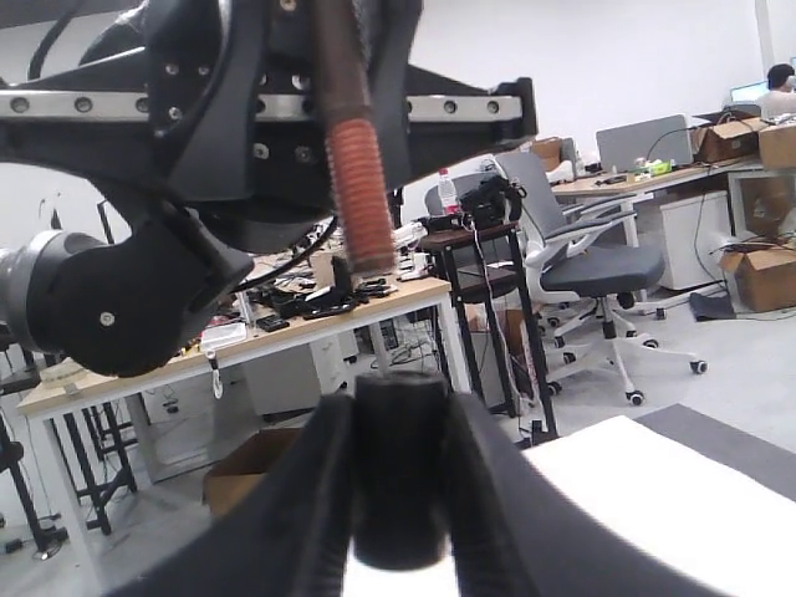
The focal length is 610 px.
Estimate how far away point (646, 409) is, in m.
2.327
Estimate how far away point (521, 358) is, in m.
2.552
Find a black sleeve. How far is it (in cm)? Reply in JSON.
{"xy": [398, 479], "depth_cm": 10.8}
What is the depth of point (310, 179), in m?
0.193
